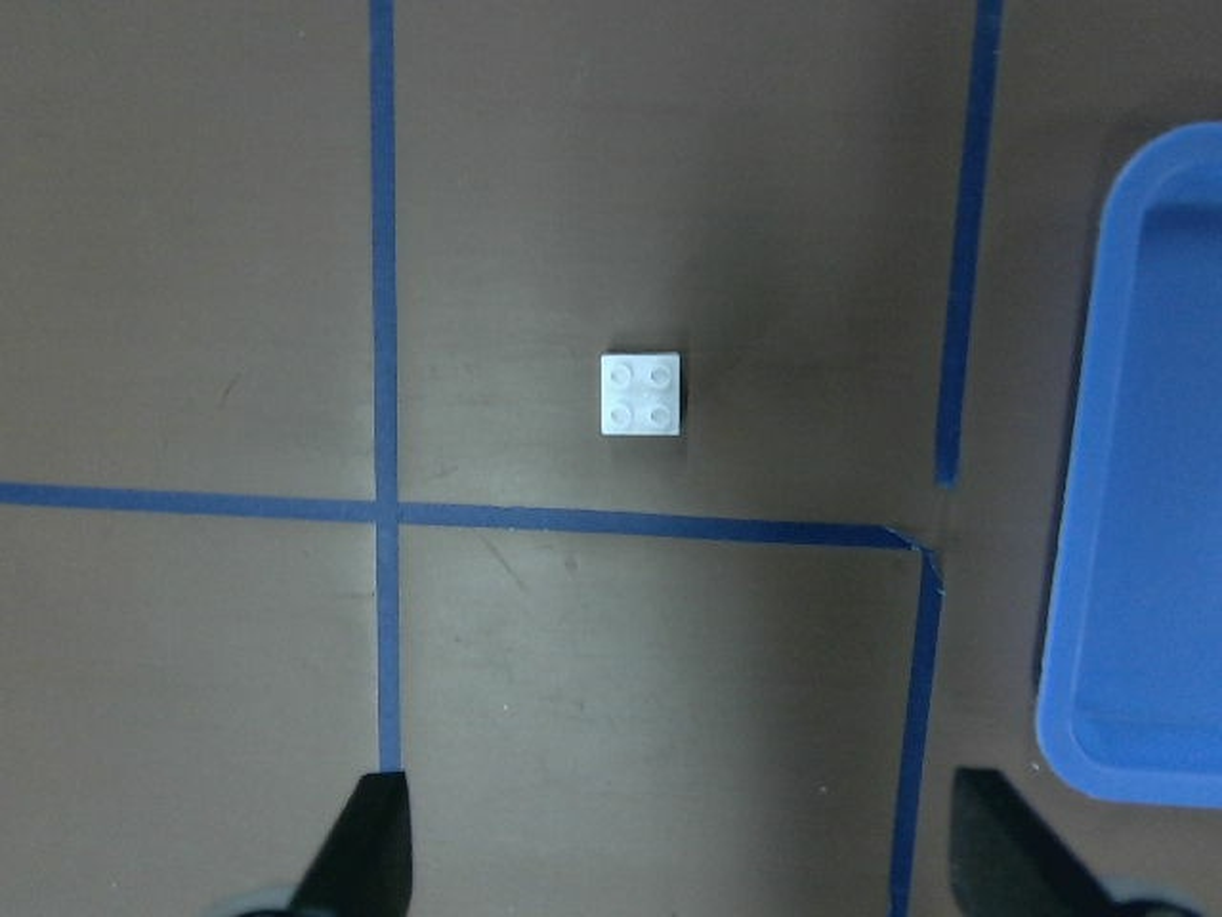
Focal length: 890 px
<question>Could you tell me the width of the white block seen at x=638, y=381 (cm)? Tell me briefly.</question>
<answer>To fit around the white block seen at x=638, y=381, the fingers should spread 3.1 centimeters.</answer>
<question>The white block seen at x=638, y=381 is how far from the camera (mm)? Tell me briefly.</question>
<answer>Along the camera's viewing axis, the white block seen at x=638, y=381 is 358 millimeters out.</answer>
